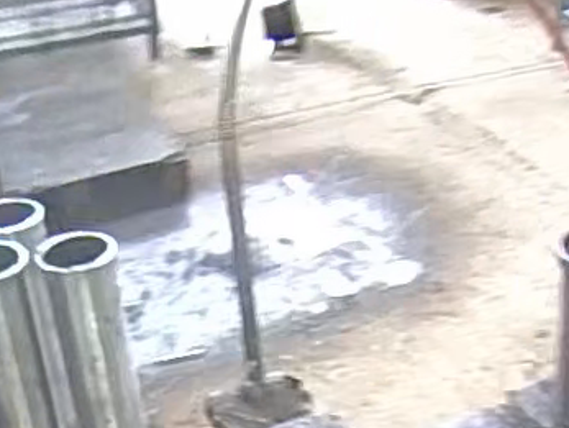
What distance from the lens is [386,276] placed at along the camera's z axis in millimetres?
2565

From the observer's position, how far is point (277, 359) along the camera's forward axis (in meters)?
2.311

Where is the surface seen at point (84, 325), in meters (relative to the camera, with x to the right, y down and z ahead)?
(-0.133, 0.074, 0.648)

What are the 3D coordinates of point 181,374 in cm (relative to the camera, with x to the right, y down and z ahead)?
(-22.9, 35.6, 214.3)

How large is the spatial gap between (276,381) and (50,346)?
10.69 inches

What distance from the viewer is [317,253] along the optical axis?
8.777ft

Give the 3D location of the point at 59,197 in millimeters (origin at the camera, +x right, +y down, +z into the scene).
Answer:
(-648, -44, 2850)

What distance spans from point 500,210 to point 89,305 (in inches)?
87.94

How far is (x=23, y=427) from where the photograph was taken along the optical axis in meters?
0.690

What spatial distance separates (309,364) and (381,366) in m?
0.168

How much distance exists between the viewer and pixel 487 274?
2.629 meters

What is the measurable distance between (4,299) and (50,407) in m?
0.098

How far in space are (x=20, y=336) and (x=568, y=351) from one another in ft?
1.469

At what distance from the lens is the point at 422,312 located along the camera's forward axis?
2476 mm

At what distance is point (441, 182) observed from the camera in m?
2.925

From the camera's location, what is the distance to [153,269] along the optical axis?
8.580 feet

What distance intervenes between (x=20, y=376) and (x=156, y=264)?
1.966m

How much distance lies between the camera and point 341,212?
2828 millimetres
